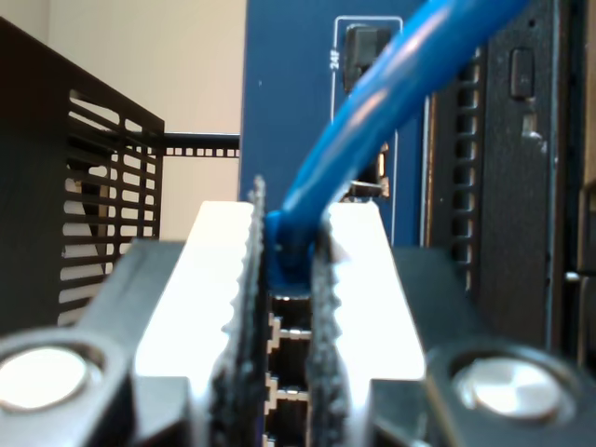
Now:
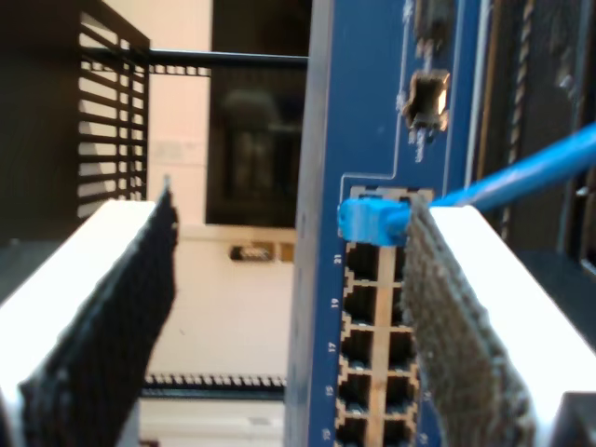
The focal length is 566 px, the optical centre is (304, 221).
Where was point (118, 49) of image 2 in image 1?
[123, 130]
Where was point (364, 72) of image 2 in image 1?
[286, 129]
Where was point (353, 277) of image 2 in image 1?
[276, 386]
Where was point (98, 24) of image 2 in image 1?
[96, 104]
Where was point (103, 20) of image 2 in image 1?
[103, 101]
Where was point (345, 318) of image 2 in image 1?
[266, 441]
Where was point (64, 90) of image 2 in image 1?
[49, 170]
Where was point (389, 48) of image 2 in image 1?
[316, 101]
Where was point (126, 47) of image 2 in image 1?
[135, 128]
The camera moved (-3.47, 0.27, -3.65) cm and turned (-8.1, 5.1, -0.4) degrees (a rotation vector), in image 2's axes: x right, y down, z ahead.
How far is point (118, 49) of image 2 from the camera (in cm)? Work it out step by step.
In image 1: (123, 130)
Lens distortion: small
Corrected for the turn = (123, 130) rotated by (8.1, -5.1, 0.4) degrees = (59, 39)
Disparity in x = 59 − 118 = -59 px
Pixels from centre = 59 − 304 = -245 px
Depth = (focal length × move right − pixels from centre × move ahead) ÷ disparity = (566 × (-3.47) − (-245) × (-3.65)) ÷ (-59) = (-1964.02 − 894.25) ÷ (-59) = -2858.27 ÷ (-59) = 48.4 cm
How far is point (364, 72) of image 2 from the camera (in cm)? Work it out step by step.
In image 1: (286, 129)
Lens distortion: small
Corrected for the turn = (286, 129) rotated by (8.1, -5.1, 0.4) degrees = (235, 43)
Disparity in x = 235 − 364 = -129 px
Pixels from centre = 235 − 304 = -69 px
Depth = (focal length × move right − pixels from centre × move ahead) ÷ disparity = (566 × (-3.47) − (-69) × (-3.65)) ÷ (-129) = (-1964.02 − 251.85) ÷ (-129) = -2215.87 ÷ (-129) = 17.2 cm
